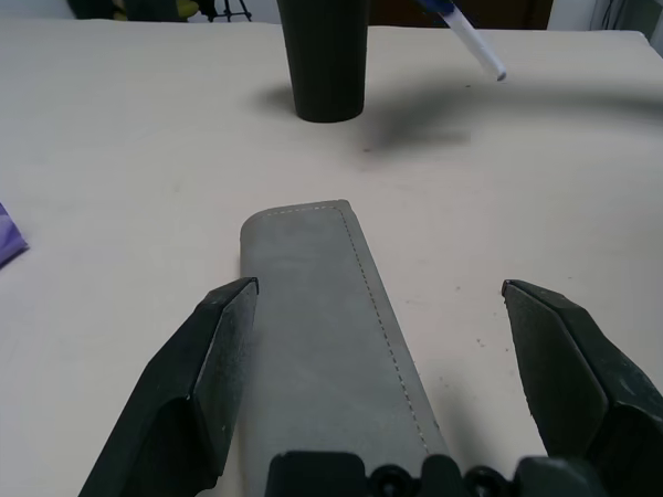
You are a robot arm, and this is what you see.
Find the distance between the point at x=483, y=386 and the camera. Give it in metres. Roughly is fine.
around 0.16 m

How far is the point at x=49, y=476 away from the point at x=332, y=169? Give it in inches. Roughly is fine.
around 9 in

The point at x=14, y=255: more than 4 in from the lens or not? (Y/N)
Y

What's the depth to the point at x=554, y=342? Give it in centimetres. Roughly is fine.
around 9 cm

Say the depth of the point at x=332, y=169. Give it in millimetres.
around 296 mm

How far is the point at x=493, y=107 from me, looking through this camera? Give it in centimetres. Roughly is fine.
around 37 cm

